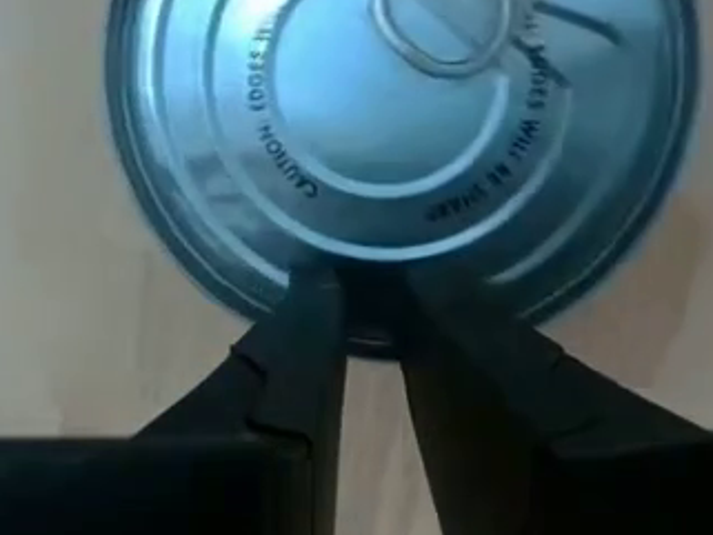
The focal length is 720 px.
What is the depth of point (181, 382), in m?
0.141
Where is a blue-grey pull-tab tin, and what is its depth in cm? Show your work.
Location: (407, 36)
Edge pixels: (107, 36), (696, 50)
Size in pixels = sqrt((696 - 107)^2 + (50 - 36)^2) = 589 px
True size ≈ 9.0 cm
Distance = focal length * true size / size in pixels = 720 * 9.0 / 589 = 11.0 cm
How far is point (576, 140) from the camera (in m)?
0.105
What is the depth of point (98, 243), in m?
0.139
